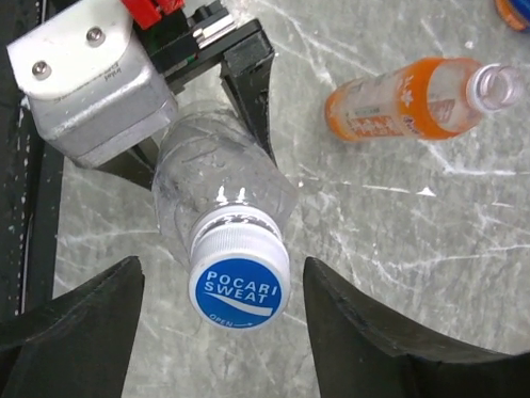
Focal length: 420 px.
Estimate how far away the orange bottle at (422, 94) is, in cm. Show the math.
Real size ≈ 5.9 cm
Endpoints: (422, 59), (423, 139)
Apparent size = √((423 - 422)² + (139 - 59)²) = 80 px
Distance = focal length × real size / apparent size = 420 × 5.9 / 80 = 31.0 cm
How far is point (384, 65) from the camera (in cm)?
47.2
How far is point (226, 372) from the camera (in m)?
0.500
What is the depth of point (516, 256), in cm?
54.9
